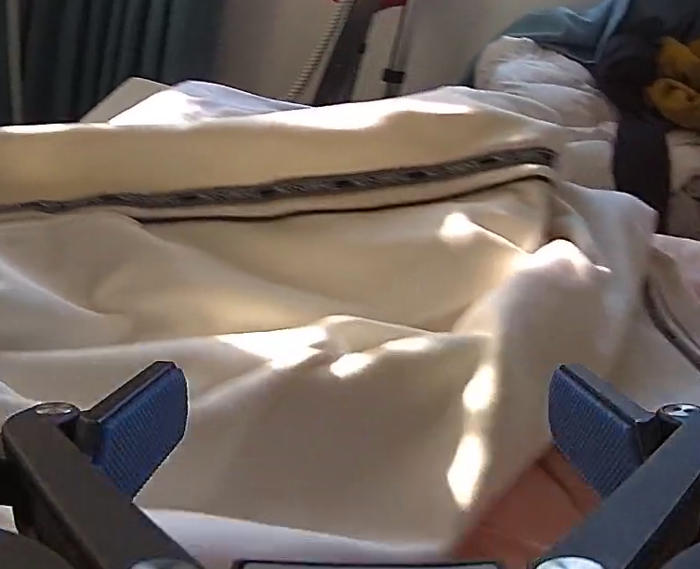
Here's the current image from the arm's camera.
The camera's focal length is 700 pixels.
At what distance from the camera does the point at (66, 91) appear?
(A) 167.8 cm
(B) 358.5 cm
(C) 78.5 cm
A
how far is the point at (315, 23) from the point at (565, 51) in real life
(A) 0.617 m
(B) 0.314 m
A
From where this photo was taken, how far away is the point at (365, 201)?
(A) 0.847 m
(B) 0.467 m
B
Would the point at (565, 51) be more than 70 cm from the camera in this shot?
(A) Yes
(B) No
A
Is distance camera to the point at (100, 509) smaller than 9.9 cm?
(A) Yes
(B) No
A
